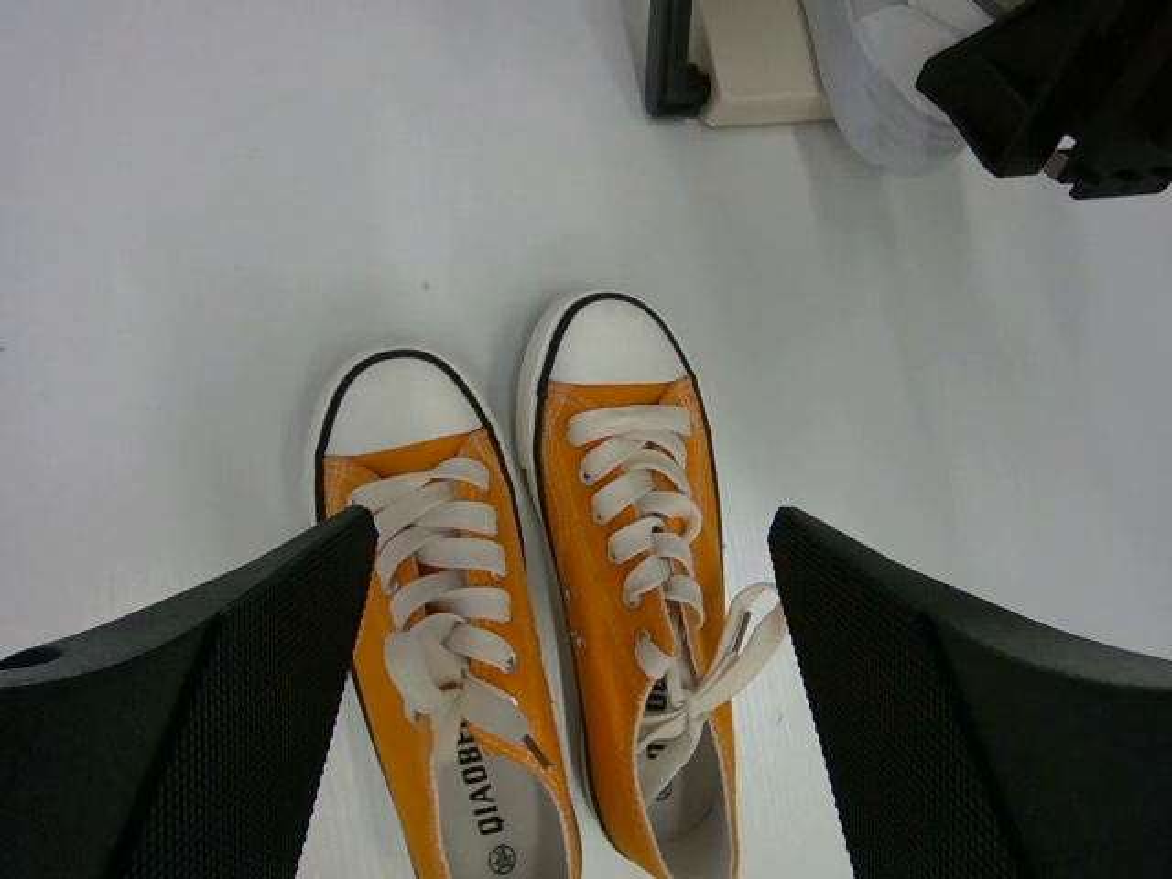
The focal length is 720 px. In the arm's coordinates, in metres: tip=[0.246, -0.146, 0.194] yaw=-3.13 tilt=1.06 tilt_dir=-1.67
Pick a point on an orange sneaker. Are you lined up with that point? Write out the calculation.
Orange sneaker: pixel (572, 550)
Spot straight below the gripper: (505, 546)
Offset right in the image ≈ 0.029 m
Offset up in the image ≈ 0.000 m
Image right, in the arm's axes = (cos(yaw), sin(yaw)) = (cos(-3.13), sin(-3.13)) = (-1.000, -0.012)
Image up, in the arm's axes = (-sin(yaw), cos(yaw)) = (0.012, -1.000)
Move = offset right × image right + offset up × image up = 0.029 × (-1.000, -0.012) + 0.000 × (0.012, -1.000) = (-0.029, 0.000) m
New position = tip + move = (0.246, -0.146) + (-0.029, 0.000) = (0.217, -0.146) m
Length of the move = √((-0.029)² + 0.000²) = 0.029 m
Lined up (within 0.02 m)? 0.029 ≥ 0.02, so no
